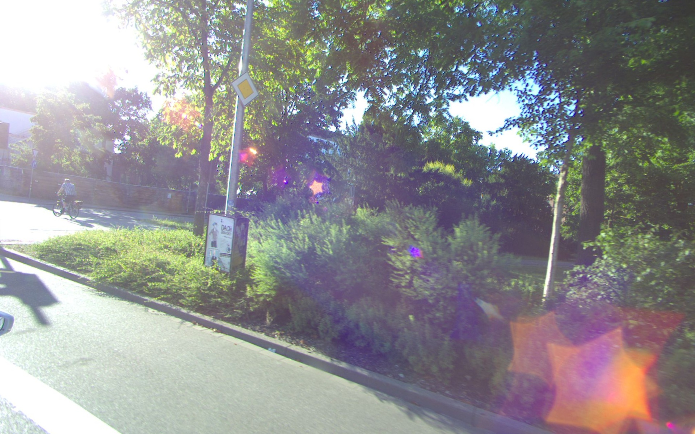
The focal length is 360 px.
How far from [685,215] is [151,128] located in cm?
6616

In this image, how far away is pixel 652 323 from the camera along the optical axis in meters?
3.82

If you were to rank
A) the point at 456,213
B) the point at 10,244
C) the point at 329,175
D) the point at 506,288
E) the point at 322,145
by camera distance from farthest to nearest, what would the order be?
1. the point at 456,213
2. the point at 329,175
3. the point at 322,145
4. the point at 10,244
5. the point at 506,288

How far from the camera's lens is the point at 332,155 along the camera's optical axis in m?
25.3

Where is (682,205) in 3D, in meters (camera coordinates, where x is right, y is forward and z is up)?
(27.05, 28.97, 1.69)

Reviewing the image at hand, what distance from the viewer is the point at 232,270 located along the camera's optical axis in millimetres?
5711

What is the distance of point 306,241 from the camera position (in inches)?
189

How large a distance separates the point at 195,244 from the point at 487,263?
6905 millimetres

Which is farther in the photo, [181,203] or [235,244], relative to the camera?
[181,203]

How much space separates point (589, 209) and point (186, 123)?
39.3ft

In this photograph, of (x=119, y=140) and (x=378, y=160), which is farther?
(x=119, y=140)

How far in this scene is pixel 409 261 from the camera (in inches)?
156

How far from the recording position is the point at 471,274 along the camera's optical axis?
3601 millimetres

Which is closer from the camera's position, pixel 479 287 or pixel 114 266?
pixel 479 287

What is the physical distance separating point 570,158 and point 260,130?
7.88m

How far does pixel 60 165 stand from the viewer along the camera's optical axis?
31157 mm

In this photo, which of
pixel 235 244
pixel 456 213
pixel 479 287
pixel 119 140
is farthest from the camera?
pixel 119 140

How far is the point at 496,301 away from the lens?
373 cm

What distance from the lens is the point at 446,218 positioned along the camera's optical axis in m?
25.4

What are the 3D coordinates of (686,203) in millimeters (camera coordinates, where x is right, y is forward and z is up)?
(24111, 25526, 1605)

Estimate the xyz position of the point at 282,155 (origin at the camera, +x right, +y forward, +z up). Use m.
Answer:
(-3.20, 17.17, 3.28)

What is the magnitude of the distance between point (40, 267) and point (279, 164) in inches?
514

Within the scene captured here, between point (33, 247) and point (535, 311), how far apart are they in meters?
10.1
